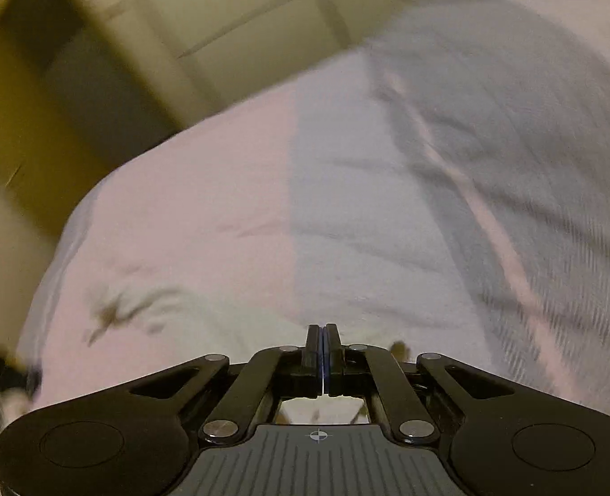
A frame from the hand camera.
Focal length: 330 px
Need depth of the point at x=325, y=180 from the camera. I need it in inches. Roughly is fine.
Depth: 21 inches.
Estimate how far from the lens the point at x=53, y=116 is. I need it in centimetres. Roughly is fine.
203 centimetres from the camera.
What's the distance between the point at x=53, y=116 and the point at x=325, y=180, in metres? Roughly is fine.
Looks like 2.77 metres.
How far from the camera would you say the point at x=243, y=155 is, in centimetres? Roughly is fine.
Maybe 72 centimetres.
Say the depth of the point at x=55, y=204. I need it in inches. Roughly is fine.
About 76 inches from the camera.
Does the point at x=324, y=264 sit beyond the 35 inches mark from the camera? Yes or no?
No
